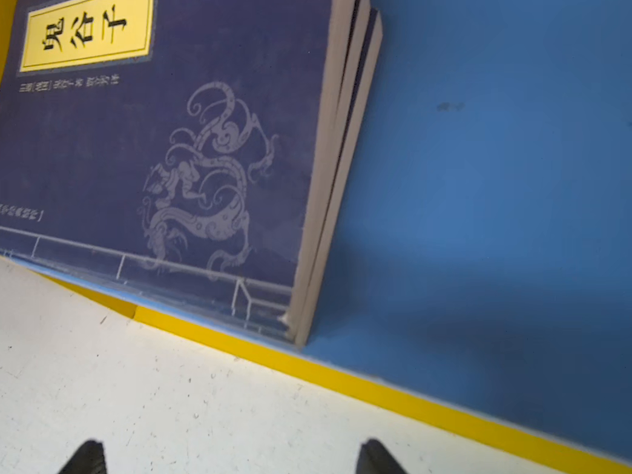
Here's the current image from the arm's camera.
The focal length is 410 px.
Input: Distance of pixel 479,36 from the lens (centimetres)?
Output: Approx. 19.2 centimetres.
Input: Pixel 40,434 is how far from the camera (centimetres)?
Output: Approx. 30.9 centimetres.
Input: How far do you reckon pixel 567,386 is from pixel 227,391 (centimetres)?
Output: Approx. 22.1 centimetres.
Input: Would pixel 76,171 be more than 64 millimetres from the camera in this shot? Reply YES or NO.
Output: YES.
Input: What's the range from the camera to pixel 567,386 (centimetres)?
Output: Approx. 13.7 centimetres.
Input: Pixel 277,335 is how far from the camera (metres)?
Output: Approx. 0.125 metres.
